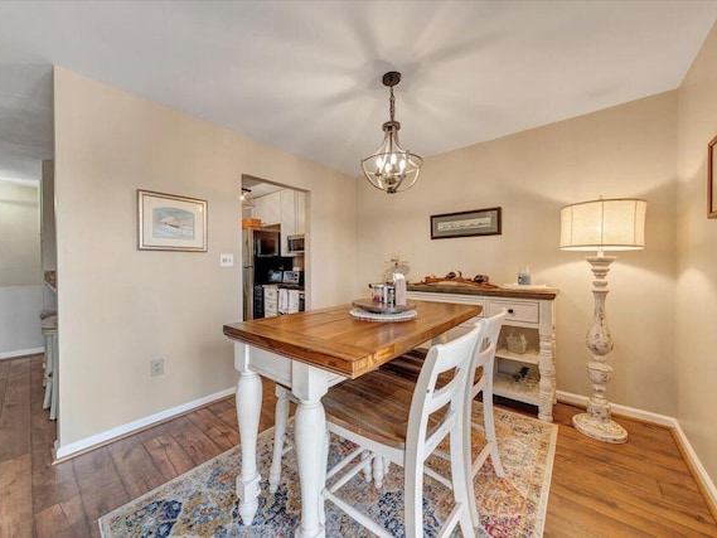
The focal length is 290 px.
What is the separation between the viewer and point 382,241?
365 cm

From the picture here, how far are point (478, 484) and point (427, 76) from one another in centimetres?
237

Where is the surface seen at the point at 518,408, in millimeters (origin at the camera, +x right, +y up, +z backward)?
(1267, -1111, -2344)

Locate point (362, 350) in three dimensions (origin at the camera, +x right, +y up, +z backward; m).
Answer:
(0.01, -0.25, -0.91)

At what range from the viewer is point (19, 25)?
4.65 ft

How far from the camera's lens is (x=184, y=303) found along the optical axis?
2303 millimetres

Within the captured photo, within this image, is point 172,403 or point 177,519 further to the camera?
point 172,403

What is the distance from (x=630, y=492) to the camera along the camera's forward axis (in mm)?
1487

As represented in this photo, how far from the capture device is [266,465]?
5.45 feet

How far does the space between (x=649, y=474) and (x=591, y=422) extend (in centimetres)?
44

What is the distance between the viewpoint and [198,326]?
2.39 meters

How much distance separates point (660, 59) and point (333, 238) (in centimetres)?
293

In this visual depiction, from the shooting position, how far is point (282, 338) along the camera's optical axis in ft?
3.46

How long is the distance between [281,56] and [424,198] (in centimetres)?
203

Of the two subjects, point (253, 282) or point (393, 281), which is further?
point (253, 282)

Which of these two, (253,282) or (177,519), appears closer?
(177,519)

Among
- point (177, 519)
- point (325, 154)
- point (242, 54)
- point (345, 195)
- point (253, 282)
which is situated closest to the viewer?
point (177, 519)

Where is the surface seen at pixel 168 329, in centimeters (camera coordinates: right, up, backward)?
(-145, -46, -220)

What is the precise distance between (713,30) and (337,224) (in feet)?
10.0

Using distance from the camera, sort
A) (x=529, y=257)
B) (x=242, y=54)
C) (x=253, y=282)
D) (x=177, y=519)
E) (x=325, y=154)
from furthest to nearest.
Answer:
(x=253, y=282) > (x=325, y=154) > (x=529, y=257) > (x=242, y=54) > (x=177, y=519)

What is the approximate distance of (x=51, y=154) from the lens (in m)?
3.02

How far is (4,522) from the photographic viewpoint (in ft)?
4.18

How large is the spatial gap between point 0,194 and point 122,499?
460 centimetres
